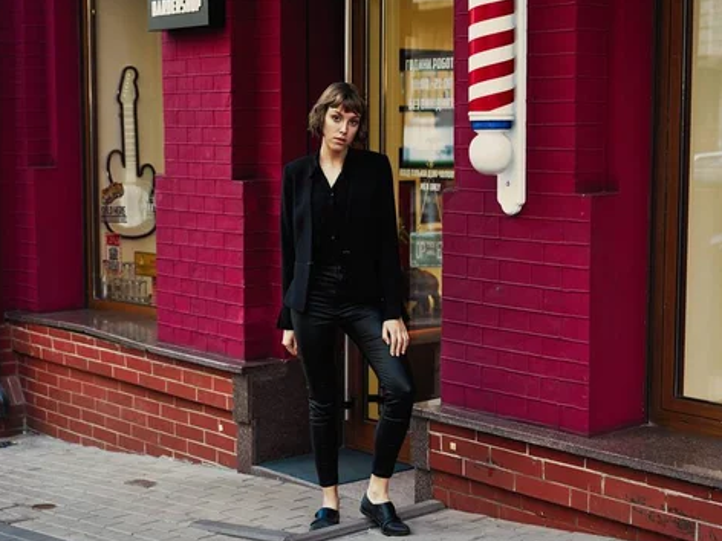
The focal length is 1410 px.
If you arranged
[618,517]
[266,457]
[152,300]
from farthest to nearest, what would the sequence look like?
[152,300], [266,457], [618,517]

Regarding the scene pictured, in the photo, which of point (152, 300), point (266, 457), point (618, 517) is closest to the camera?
point (618, 517)

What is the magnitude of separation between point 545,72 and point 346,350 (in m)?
2.41

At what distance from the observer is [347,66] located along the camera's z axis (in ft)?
25.7

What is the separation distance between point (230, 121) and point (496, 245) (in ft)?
6.50

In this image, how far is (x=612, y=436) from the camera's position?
605cm

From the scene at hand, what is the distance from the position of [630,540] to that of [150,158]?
4.84 m

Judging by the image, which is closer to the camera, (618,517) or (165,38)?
(618,517)

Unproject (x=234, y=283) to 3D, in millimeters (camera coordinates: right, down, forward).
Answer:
(-693, 71, 7730)

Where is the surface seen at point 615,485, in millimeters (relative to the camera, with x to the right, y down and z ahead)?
(1046, 883, 5787)

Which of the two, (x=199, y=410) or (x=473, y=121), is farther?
(x=199, y=410)

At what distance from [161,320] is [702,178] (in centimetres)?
354

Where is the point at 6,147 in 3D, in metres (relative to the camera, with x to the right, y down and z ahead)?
(-2.44, -0.85, 9.68)

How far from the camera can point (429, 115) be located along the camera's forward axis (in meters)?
7.62

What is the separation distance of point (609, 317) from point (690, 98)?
1009 millimetres

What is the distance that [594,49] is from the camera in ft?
19.7

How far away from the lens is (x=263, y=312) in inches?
305

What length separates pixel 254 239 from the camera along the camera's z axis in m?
7.70

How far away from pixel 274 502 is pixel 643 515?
2080mm

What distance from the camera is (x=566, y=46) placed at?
5992 millimetres

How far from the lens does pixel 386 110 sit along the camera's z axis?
7.81 m

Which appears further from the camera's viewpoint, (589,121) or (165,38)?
(165,38)

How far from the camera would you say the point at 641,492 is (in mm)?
5690
